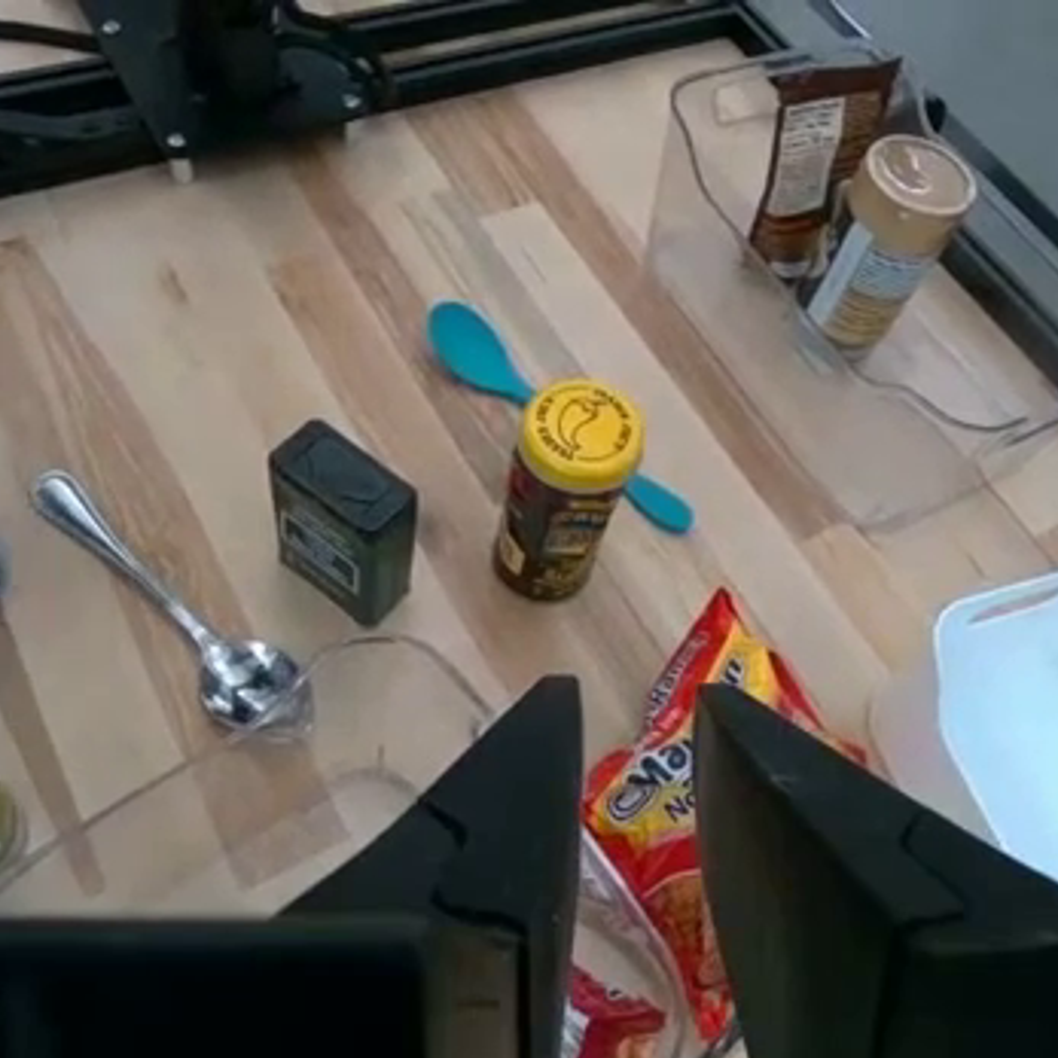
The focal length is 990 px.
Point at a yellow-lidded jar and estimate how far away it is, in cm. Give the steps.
Pixel: (580, 446)
Edge pixels: (511, 478), (613, 500)
Span in pixels = √((613 - 511)² + (500 - 478)²) = 104 px
Real span ≈ 4.2 cm
Distance from the camera = focal length · real span / span in pixels = 990 · 4.2 / 104 = 40.0 cm
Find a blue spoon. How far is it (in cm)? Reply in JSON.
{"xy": [464, 336], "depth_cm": 53.1}
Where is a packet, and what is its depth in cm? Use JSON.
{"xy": [830, 102], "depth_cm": 52.5}
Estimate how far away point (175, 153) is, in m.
0.553
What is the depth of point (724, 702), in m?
0.096
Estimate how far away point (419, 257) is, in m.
0.570
